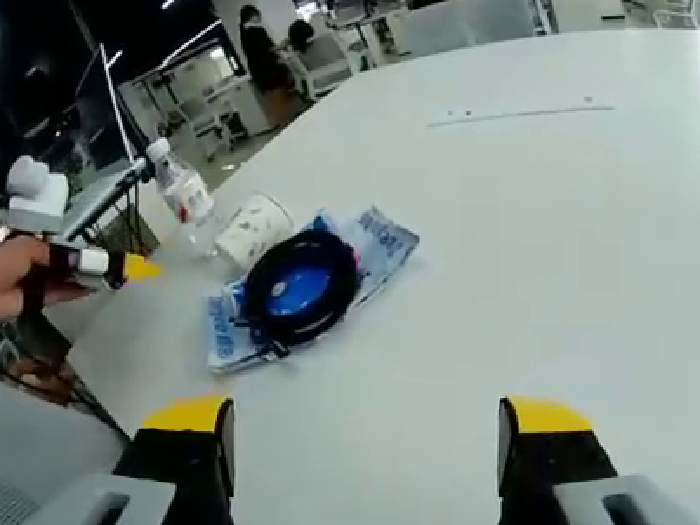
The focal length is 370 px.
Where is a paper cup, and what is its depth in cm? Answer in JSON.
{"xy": [259, 226], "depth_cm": 40.3}
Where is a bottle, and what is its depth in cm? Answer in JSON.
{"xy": [183, 186], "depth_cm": 43.3}
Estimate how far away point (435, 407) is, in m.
0.21
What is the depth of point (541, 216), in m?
0.30
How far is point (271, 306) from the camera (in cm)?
31.4
